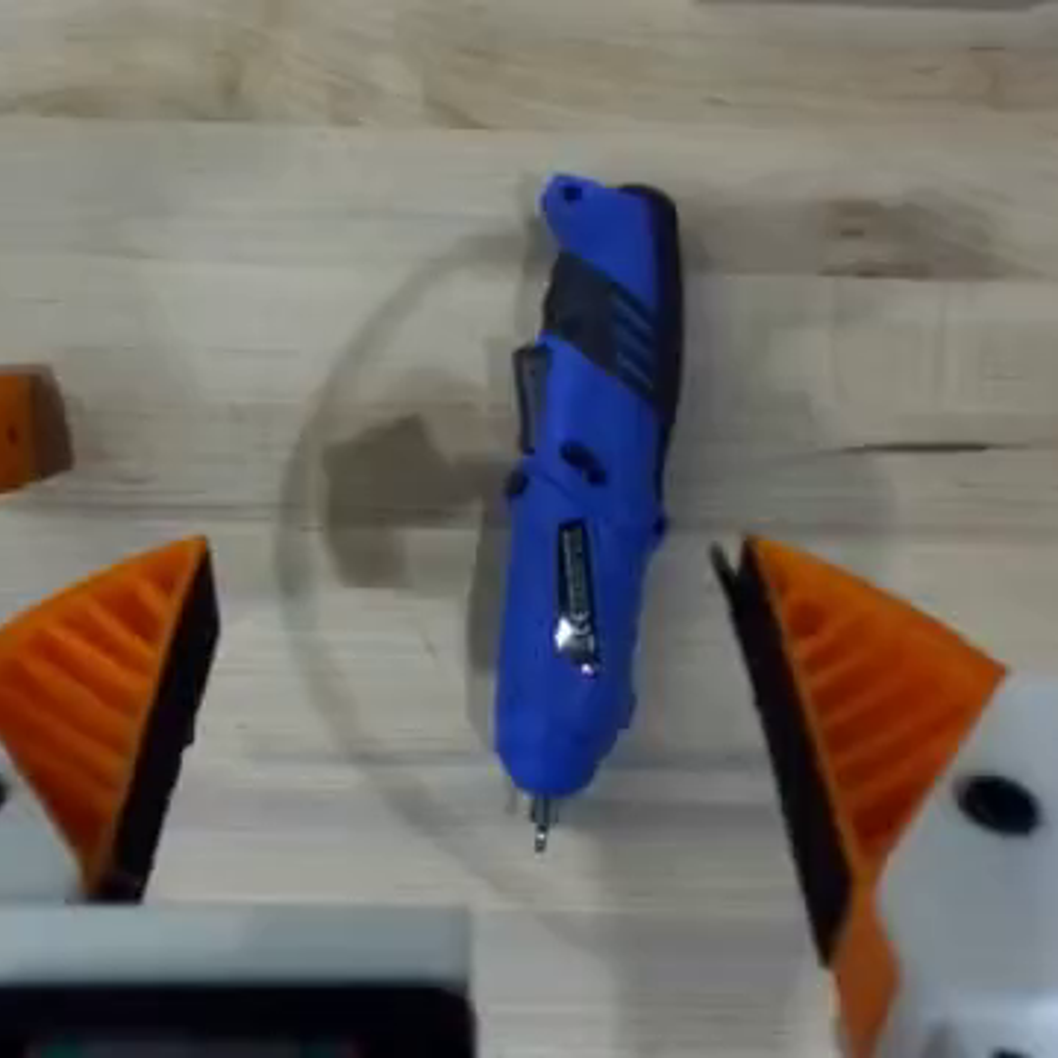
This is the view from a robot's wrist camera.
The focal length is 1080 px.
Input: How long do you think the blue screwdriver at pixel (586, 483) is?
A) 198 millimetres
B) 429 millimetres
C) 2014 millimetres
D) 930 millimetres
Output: A)
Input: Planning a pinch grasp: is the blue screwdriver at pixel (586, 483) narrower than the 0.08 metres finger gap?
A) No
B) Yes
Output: B)
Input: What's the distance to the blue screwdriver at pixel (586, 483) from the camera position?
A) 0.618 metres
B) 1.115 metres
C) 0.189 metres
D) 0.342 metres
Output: D)
